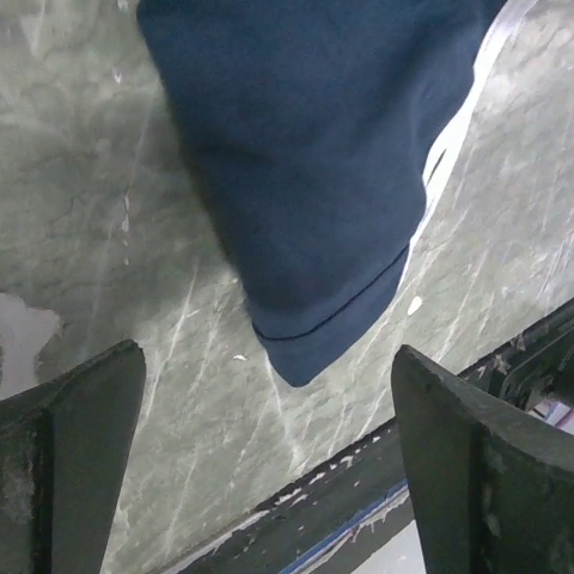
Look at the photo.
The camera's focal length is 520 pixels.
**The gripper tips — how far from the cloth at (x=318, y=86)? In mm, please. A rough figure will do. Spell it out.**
Seventy-five millimetres.

